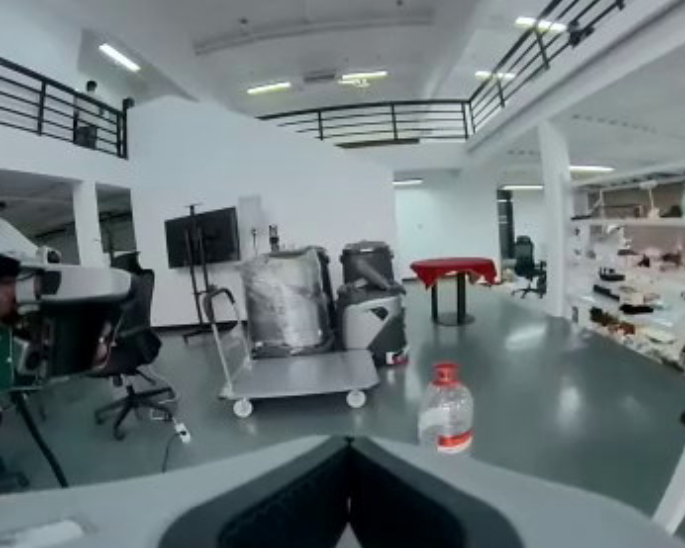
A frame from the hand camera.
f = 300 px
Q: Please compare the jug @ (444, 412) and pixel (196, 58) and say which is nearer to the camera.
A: the jug @ (444, 412)
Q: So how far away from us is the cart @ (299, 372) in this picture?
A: 2.14 metres
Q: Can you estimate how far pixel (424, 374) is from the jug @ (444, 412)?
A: 1.15 metres
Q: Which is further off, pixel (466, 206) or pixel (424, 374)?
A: pixel (466, 206)
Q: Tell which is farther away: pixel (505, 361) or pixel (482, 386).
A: pixel (505, 361)
